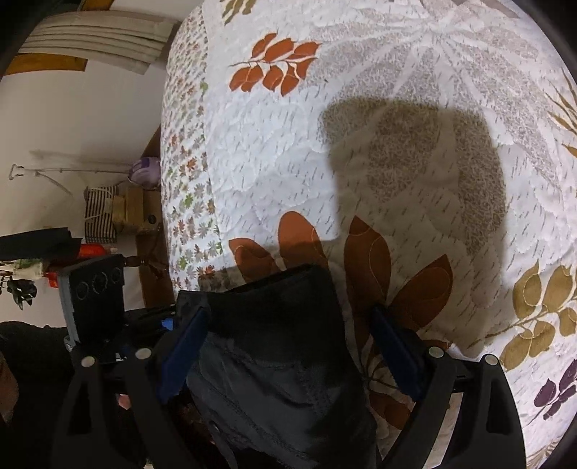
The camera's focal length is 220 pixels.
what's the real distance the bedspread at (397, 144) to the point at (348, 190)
Somewhere around 3.5 cm.
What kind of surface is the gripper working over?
It is working over a pale quilted bedspread with a leaf pattern.
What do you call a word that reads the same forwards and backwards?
A palindrome
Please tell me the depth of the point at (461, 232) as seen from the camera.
The point at (461, 232) sits about 7.7 cm away.
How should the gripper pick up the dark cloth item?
Pinch an edge and lift gently.
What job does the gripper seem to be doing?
It seems to be handling or folding a dark piece of clothing.
